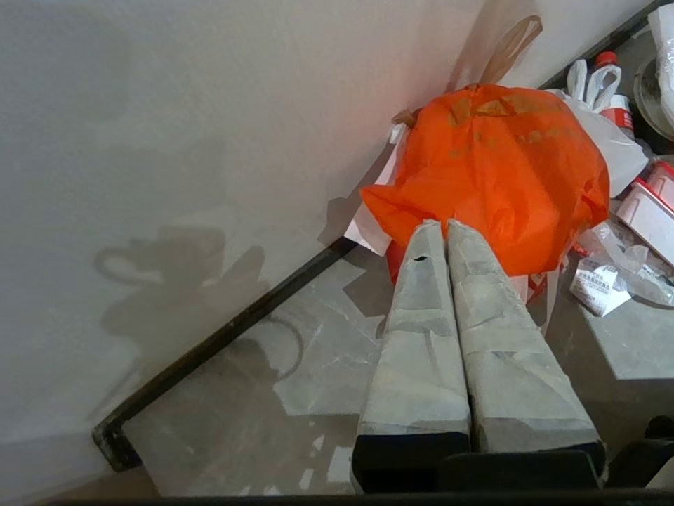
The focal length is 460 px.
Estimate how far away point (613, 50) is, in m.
0.79
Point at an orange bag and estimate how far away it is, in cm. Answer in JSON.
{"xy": [495, 168], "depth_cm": 41.8}
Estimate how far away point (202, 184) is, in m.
0.37
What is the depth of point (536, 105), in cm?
44.3
